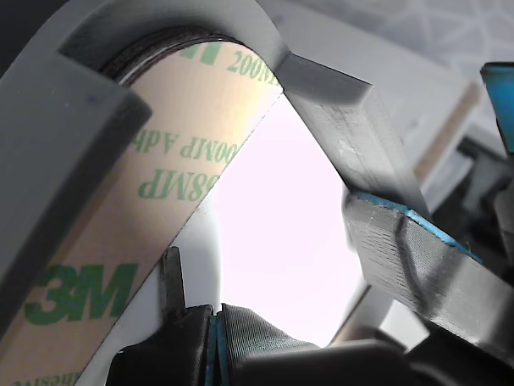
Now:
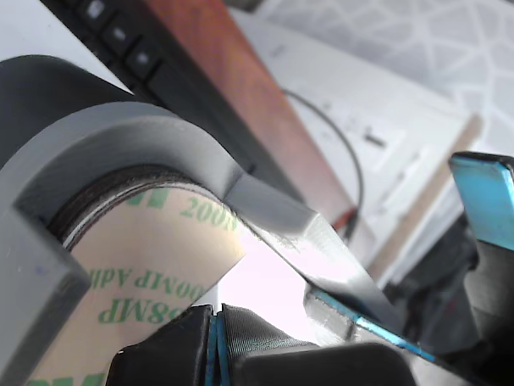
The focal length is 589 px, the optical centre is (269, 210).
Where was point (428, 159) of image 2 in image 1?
[426, 128]
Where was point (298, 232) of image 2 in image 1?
[353, 104]
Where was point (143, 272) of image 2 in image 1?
[189, 140]
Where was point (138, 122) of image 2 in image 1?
out of view
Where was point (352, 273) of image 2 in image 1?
[400, 165]
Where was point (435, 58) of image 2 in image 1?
[432, 29]
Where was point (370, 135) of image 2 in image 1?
hidden
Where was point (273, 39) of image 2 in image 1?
[269, 9]
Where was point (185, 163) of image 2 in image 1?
[235, 31]
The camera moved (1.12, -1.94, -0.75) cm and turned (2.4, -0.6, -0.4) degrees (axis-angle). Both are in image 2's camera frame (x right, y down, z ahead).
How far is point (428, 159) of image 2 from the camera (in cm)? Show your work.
Match in image 1: (426, 128)
Lens distortion: too large to triangulate
Depth ≈ 166.3 cm
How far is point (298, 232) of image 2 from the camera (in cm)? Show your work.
Match in image 1: (353, 104)
Lens distortion: small
With the camera's turn undone = (353, 104) rotated by (-2.4, 0.6, 0.4) degrees = (359, 130)
Shift in y = 130 - 232 = -102 px
Pixels from centre = 130 - 210 = -80 px
Depth = (focal length × move down - pixels from centre × move ahead) / shift = (589 × (-1.94) - (-80) × (-0.75)) / (-102) = (-1142.66 - 60) / (-102) = -1202.66 / (-102) = 11.8 cm
